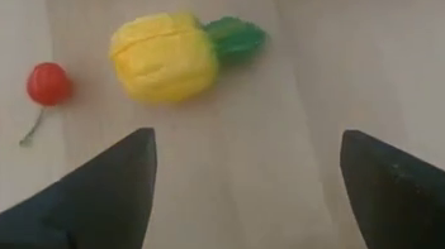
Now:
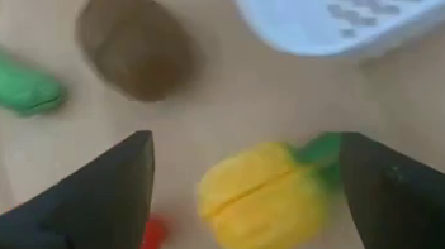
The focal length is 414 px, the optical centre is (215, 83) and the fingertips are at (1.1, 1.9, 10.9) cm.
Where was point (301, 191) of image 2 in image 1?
[195, 48]
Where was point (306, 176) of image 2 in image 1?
[203, 38]
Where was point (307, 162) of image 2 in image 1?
[205, 29]
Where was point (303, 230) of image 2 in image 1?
[192, 78]
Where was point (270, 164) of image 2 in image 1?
[175, 23]
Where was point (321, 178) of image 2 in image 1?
[214, 44]
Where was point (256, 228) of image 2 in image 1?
[152, 66]
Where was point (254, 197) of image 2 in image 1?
[155, 42]
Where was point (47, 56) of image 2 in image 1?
out of view
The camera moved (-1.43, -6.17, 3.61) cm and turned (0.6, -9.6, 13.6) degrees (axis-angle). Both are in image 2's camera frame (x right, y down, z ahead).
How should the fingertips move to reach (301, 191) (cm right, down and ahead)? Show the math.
In image 1: (195, 48)
Lens distortion: small
Without the rotation = (195, 48) rotated by (-0.6, 9.6, -13.6) degrees = (257, 50)
Parallax in y = 50 − 191 = -141 px
Pixels from centre = 50 − 83 = -33 px
Depth = (focal length × move down − pixels from centre × move ahead) / parallax = (414 × (-6.17) − (-33) × 3.61) / (-141) = (-2554.38 − (-119.13)) / (-141) = -2435.25 / (-141) = 17.3 cm
Right of the camera = (x − centre x) × depth / focal length = (301 − 215) × 17.3 / 414 = 3.6 cm
Down from the camera = (y − centre y) × depth / focal length = (191 − 83) × 17.3 / 414 = 4.5 cm
Offset = (right, down, depth) − fingertips = (3.6, 4.5, 17.3) − (1.1, 1.9, 10.9) = (2.5, 2.6, 6.4) cm
Would the fingertips close on that exact spot? no
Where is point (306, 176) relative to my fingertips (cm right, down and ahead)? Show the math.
In image 1: (203, 38)
Lens distortion: small
Without the rotation = (203, 38) rotated by (-0.6, 9.6, -13.6) degrees = (262, 38)
Parallax in y = 38 − 176 = -138 px
Pixels from centre = 38 − 83 = -45 px
Depth = (focal length × move down − pixels from centre × move ahead) / parallax = (414 × (-6.17) − (-45) × 3.61) / (-138) = (-2554.38 − (-162.45)) / (-138) = -2391.93 / (-138) = 17.3 cm
Right of the camera = (x − centre x) × depth / focal length = (306 − 215) × 17.3 / 414 = 3.8 cm
Down from the camera = (y − centre y) × depth / focal length = (176 − 83) × 17.3 / 414 = 3.9 cm
Offset = (right, down, depth) − fingertips = (3.8, 3.9, 17.3) − (1.1, 1.9, 10.9) = (2.7, 2.0, 6.4) cm
Would the fingertips close on that exact spot? no
